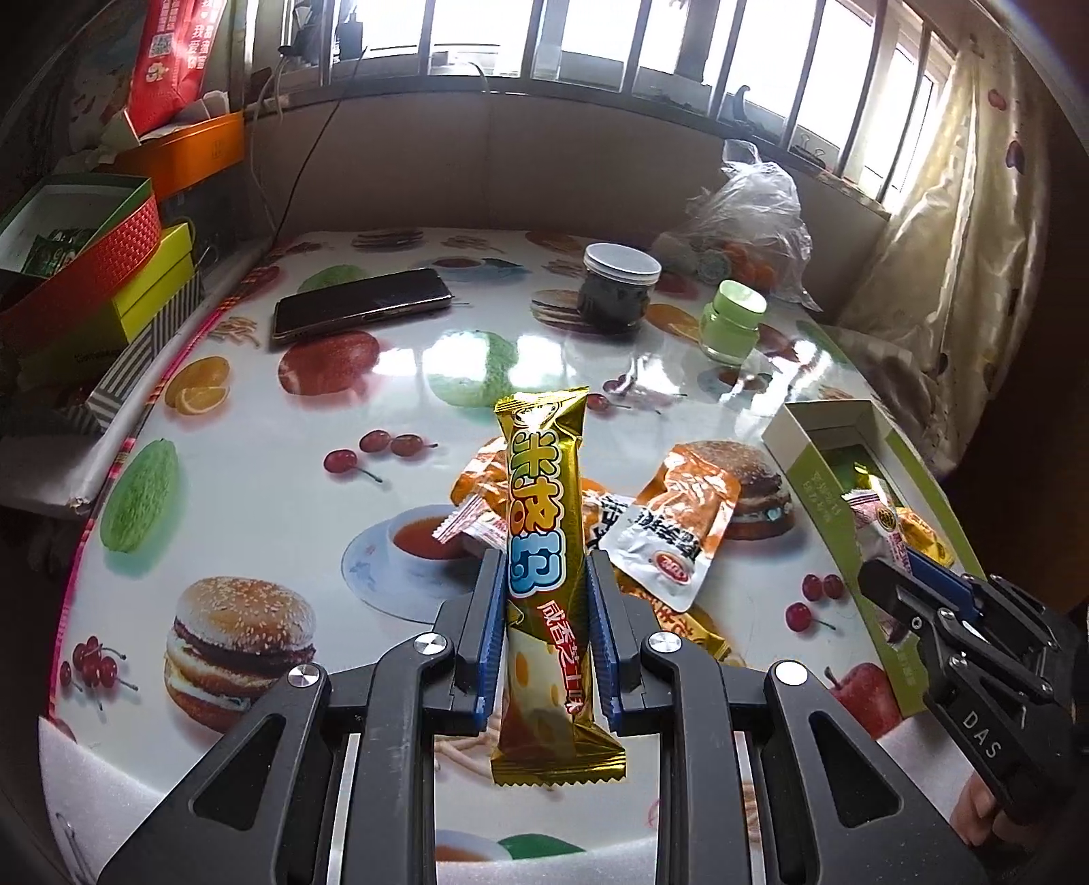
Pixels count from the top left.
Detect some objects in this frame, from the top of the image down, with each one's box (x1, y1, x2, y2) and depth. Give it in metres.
- clear plastic bag: [651, 140, 820, 310], 0.426 m
- jar with white lid: [577, 242, 662, 334], 0.345 m
- black smartphone: [271, 268, 453, 344], 0.319 m
- green jar: [700, 280, 766, 368], 0.335 m
- green cardboard box: [763, 400, 984, 717], 0.245 m
- orange snack packet: [434, 436, 632, 549], 0.223 m
- orange snack packet: [600, 444, 741, 613], 0.203 m

